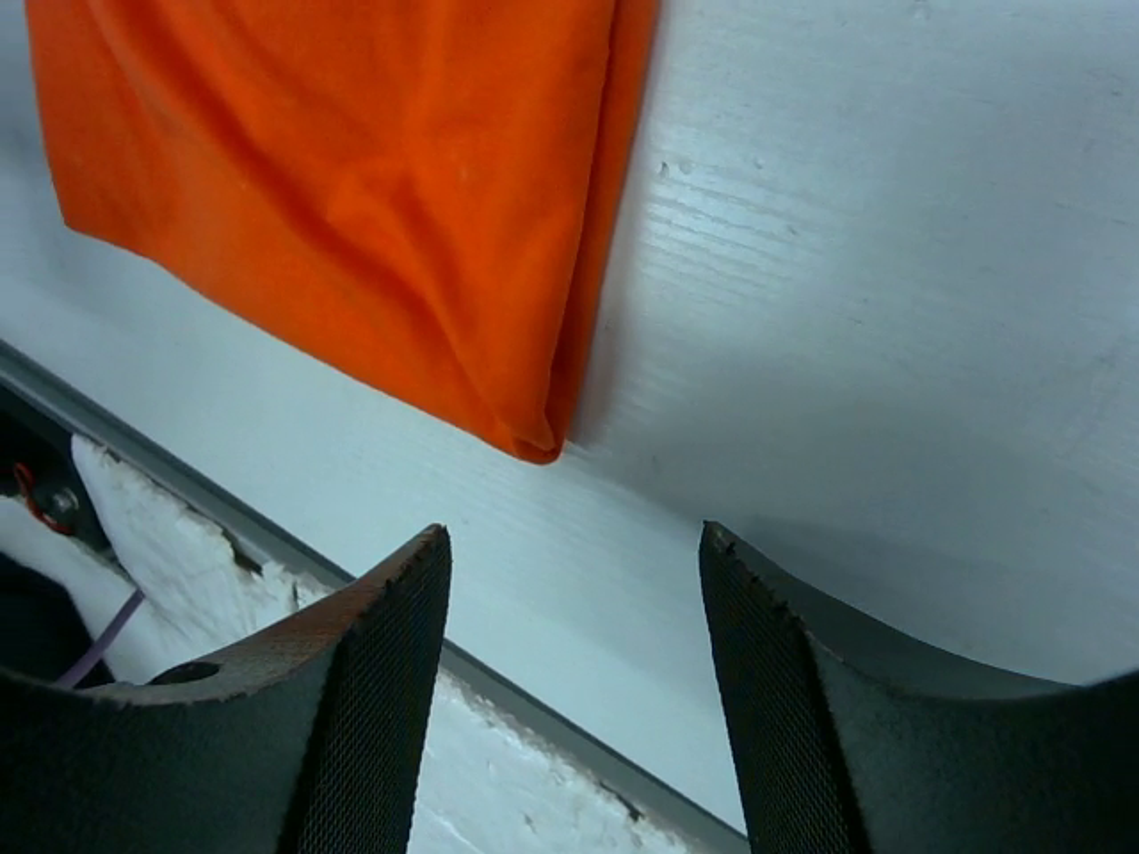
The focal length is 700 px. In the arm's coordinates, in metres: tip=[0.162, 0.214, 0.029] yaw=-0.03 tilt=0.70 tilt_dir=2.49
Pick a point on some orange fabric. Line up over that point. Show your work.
Orange fabric: at (385, 178)
Going straight down, the gripper lands at: (628, 479)
Gap right in the picture ≈ -0.056 m
Gap up in the picture ≈ 0.064 m
Picture right, in the arm's axes = (cos(yaw), sin(yaw)) = (cos(-0.03), sin(-0.03)) = (1.000, -0.030)
Picture up, in the arm's axes = (-sin(yaw), cos(yaw)) = (0.030, 1.000)
Move = gap right × picture right + gap up × picture up = -0.056 × (1.000, -0.030) + 0.064 × (0.030, 1.000) = (-0.054, 0.066) m
Goal = tip + move = (0.162, 0.214) + (-0.054, 0.066) = (0.108, 0.280) m
Length of the move = √((-0.054)² + 0.066²) = 0.085 m
Lined up to begin with (within 0.02 m)? 0.085 ≥ 0.02, so no
